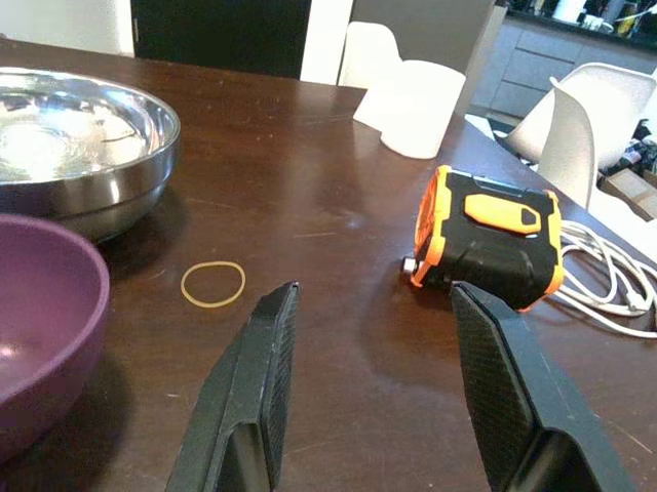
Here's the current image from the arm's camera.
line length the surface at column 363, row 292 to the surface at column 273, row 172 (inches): 7.3
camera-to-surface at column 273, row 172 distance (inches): 17.0
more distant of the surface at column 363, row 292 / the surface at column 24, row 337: surface at column 363, row 292
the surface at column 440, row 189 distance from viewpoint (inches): 11.5
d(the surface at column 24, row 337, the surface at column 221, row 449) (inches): 7.8
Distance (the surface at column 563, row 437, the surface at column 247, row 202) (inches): 13.1
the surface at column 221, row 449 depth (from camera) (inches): 2.4
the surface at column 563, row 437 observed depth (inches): 2.5
